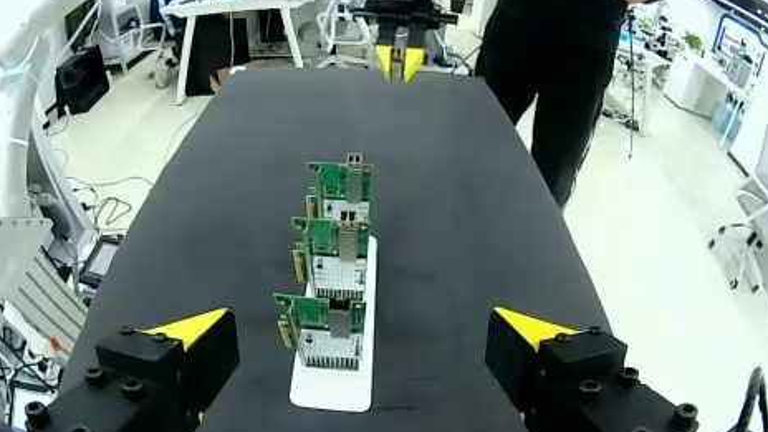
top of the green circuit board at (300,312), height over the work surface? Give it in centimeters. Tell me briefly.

It reaches 15.1 centimetres.

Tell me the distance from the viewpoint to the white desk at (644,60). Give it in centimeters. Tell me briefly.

Roughly 206.5 centimetres from the viewpoint.

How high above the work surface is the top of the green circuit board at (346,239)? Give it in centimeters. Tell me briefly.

It reaches 14.8 centimetres.

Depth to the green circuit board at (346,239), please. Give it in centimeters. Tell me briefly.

28.7 centimetres, roughly.

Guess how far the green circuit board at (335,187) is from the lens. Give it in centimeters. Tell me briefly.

The camera is 35.0 centimetres from the green circuit board at (335,187).

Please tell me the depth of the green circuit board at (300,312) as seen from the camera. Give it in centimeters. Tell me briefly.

23.0 centimetres or so.

